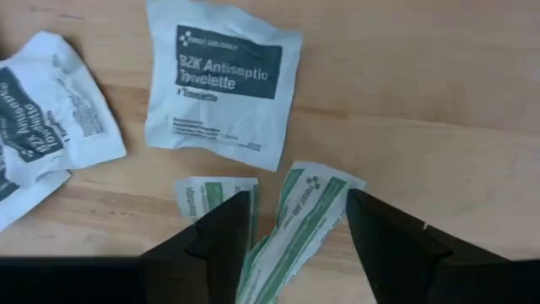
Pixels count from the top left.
Input: What's the straight-line gap from fingertip to the small white packet located at column 203, row 191? Use a full sentence.
Output: The distance from the fingertips to the small white packet located at column 203, row 191 is 38mm.
